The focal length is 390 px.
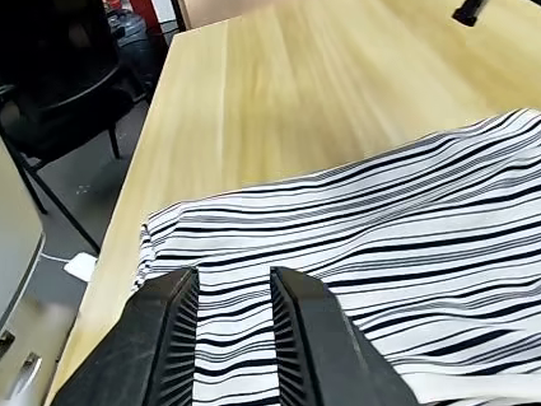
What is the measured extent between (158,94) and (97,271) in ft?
1.079

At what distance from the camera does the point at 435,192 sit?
266 mm

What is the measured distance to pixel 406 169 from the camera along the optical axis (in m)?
0.294

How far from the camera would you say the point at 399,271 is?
219 mm

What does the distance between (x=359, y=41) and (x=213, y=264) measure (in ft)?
1.276

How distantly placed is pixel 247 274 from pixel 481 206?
0.484 ft

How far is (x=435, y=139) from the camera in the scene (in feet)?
1.043

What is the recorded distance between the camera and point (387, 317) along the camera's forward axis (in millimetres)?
195

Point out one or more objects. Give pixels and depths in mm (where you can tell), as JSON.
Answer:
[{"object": "shirt", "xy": [433, 255], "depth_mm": 224}, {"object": "black chair", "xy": [64, 78]}]

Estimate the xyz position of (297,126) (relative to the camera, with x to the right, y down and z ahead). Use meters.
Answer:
(0.025, -0.073, 0.394)

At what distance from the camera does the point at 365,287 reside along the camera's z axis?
0.213 m

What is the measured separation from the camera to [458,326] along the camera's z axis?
0.605 feet

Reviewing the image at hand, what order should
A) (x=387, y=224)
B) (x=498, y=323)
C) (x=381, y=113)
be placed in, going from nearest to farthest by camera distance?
(x=498, y=323), (x=387, y=224), (x=381, y=113)

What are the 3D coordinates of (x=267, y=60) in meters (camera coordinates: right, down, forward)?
(-0.005, -0.188, 0.547)

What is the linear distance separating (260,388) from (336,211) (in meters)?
0.138

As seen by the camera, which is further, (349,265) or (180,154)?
(180,154)

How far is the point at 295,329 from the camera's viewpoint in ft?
0.224

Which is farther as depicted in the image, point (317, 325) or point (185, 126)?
point (185, 126)
